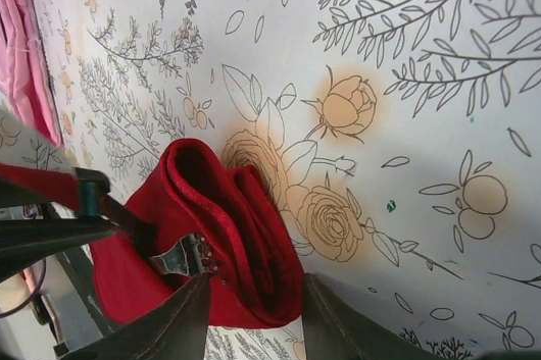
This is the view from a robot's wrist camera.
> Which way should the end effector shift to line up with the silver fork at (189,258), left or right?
Left.
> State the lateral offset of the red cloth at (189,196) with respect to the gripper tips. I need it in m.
Left by 0.024 m.
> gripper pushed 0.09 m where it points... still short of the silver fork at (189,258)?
No.
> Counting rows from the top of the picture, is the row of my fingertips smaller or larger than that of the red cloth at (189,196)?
Larger.
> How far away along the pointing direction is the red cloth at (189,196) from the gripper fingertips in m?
~0.024 m.
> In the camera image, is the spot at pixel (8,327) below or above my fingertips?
Below.
